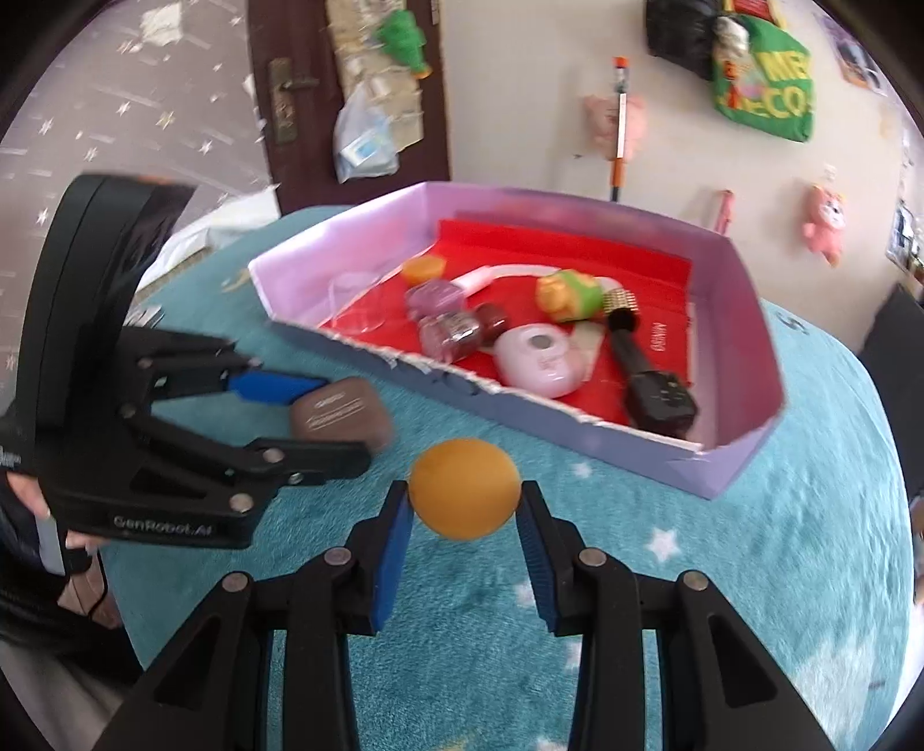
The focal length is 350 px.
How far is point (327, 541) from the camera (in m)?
0.139
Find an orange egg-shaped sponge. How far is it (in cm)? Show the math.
Pixel: (463, 486)
Edges: (416, 512), (514, 463)
Apparent size = sqrt((514 - 416)^2 + (512 - 463)^2) = 110 px
Real size: about 3.6 cm
Depth = focal length * real size / apparent size = 350 * 3.6 / 110 = 11.5 cm
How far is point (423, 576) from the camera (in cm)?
12.8
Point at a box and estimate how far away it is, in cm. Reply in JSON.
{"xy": [736, 389], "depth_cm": 14.9}
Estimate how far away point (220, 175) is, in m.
0.503
